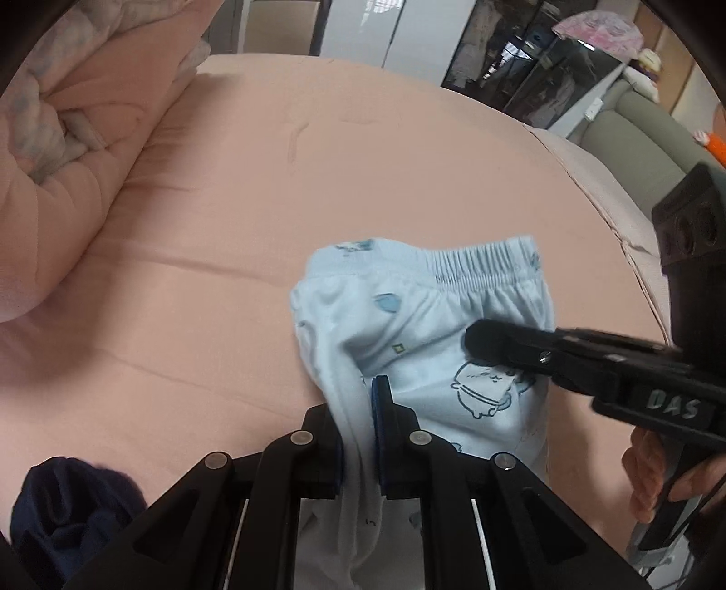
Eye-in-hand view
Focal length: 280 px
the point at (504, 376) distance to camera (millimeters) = 138
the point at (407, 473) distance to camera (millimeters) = 70
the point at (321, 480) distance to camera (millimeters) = 68
